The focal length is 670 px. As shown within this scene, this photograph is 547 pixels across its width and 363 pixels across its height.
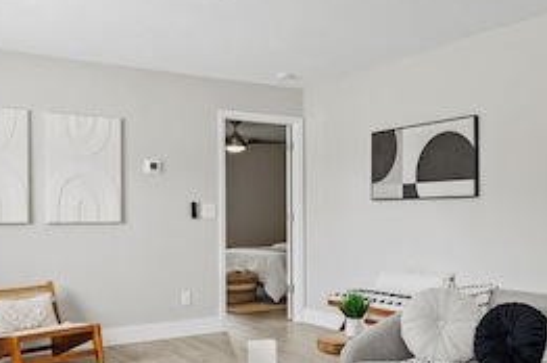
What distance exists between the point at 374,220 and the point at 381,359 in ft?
9.37

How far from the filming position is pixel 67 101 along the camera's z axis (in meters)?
5.89

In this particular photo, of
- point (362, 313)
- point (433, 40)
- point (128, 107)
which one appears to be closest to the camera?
point (362, 313)

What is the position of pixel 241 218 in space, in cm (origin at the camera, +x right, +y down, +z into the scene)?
(-48, 60, 1071)

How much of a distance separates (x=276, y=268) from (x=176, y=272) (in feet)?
6.98

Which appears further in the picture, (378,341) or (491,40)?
(491,40)

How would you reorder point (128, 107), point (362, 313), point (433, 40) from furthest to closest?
point (128, 107)
point (433, 40)
point (362, 313)

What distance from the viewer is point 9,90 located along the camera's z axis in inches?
223

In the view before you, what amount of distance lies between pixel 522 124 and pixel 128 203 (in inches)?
137

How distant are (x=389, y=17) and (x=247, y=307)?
447 cm

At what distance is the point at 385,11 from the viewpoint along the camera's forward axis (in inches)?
175

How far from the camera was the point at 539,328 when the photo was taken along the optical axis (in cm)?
276

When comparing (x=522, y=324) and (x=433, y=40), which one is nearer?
(x=522, y=324)

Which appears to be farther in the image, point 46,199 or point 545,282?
point 46,199

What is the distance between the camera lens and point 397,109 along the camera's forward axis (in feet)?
18.9

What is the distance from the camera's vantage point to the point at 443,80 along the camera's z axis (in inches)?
208

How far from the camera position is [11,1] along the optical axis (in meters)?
4.36

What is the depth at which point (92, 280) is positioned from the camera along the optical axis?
5.93m

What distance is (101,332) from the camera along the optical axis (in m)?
5.54

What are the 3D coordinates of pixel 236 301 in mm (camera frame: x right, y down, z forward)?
(-439, 1531, 8452)

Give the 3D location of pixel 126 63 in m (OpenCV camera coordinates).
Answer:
(-1.26, -1.02, 6.04)

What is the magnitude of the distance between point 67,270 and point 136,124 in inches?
55.8

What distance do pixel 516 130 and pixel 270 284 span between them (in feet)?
14.2
